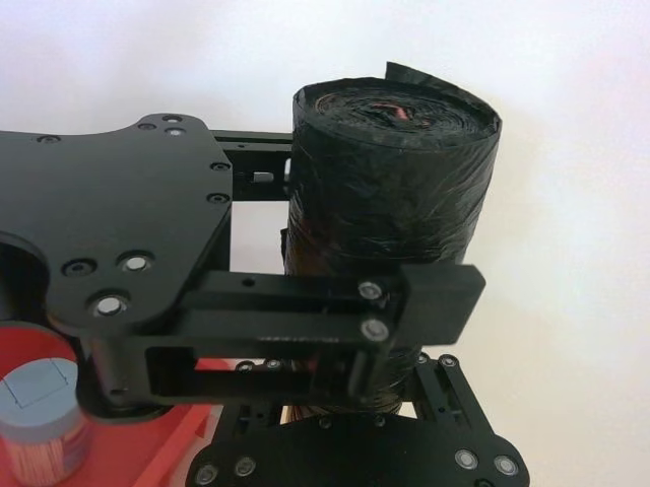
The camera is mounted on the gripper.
Give me the depth of the garbage bag at (x=391, y=194). Give it in centimeters. No need to be exact. Spell it out.
Answer: nine centimetres
Give me the depth of the spot at (x=388, y=250). Give it in centimeters. No need to be exact. Spell it out.
Answer: ten centimetres
Give me the depth of the spot at (x=164, y=374). Give it in centimeters. No need to be exact. Spell it out.
Answer: eight centimetres
